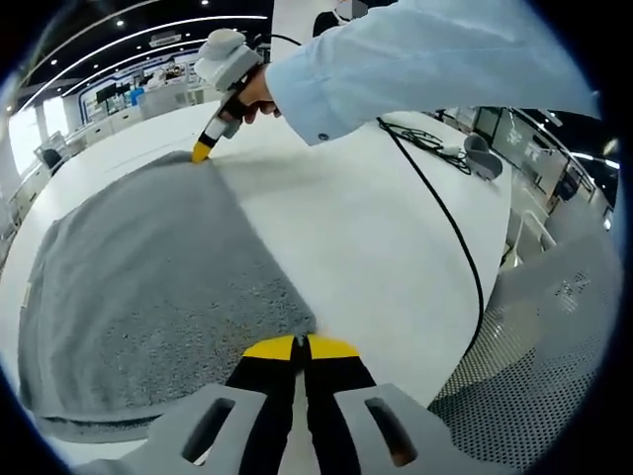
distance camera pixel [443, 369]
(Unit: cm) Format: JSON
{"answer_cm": 10.6}
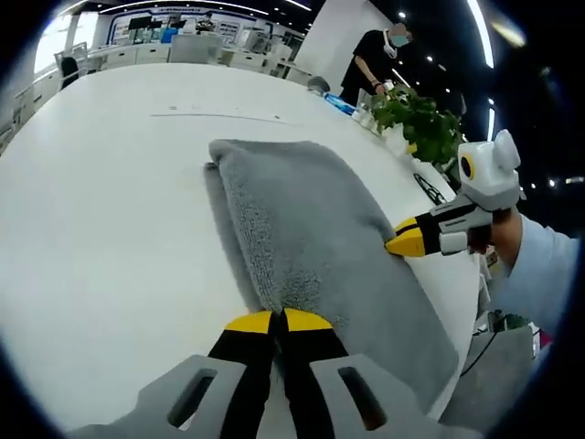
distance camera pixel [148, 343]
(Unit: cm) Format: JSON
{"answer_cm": 7.7}
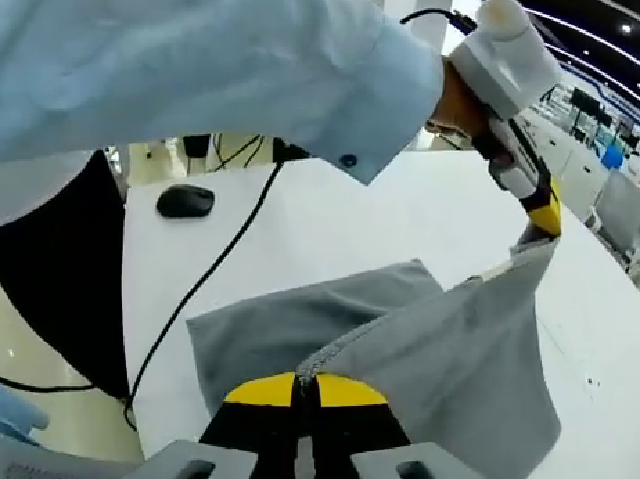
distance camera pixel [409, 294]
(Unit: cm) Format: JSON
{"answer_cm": 37.3}
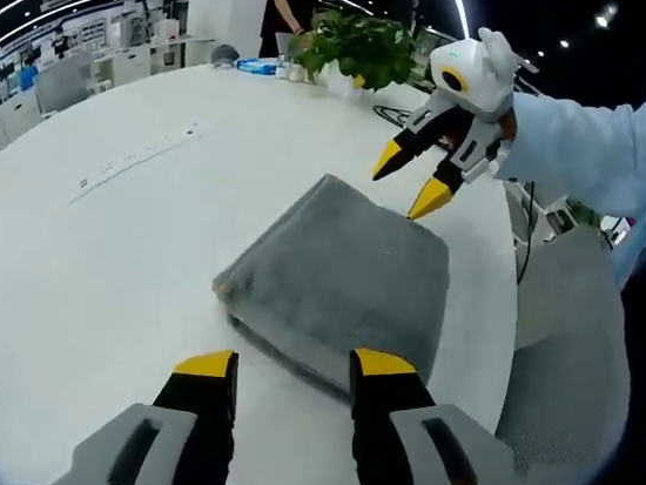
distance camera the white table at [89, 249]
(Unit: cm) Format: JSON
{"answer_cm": 17.6}
